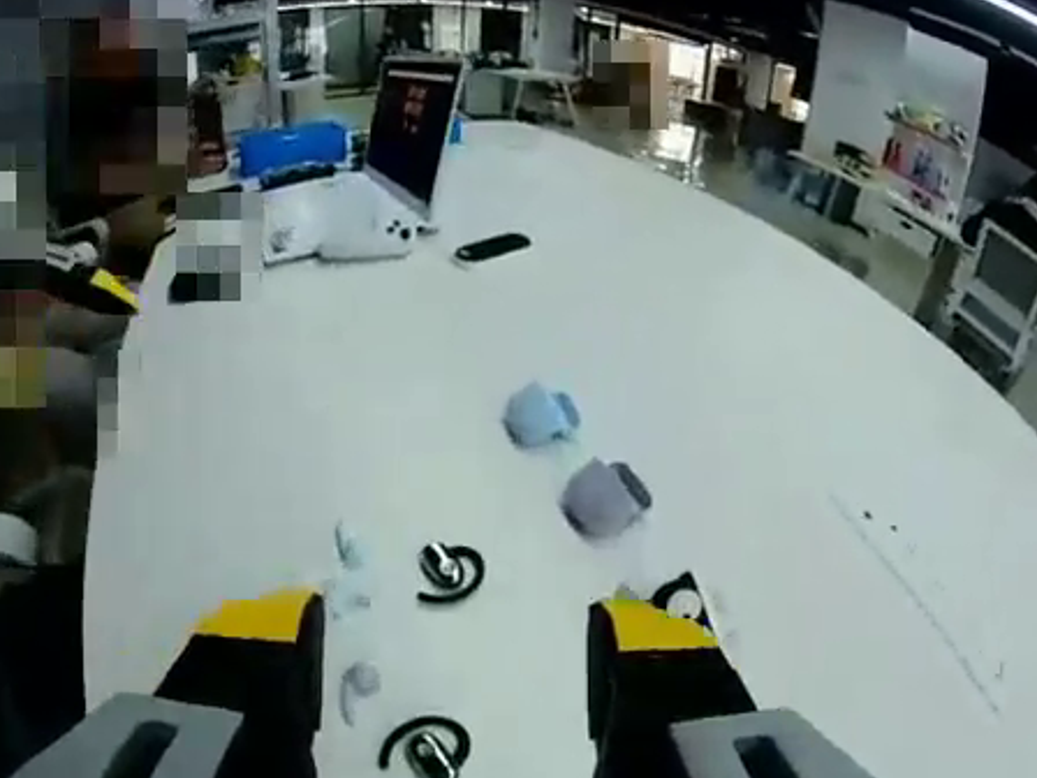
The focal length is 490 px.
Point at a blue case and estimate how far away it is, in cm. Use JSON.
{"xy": [542, 410], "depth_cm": 37.4}
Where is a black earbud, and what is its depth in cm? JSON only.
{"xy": [450, 573], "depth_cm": 27.7}
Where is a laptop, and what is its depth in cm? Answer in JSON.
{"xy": [413, 133], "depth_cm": 70.0}
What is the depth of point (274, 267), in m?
0.613
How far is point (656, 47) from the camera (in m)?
4.154
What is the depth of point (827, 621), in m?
0.237
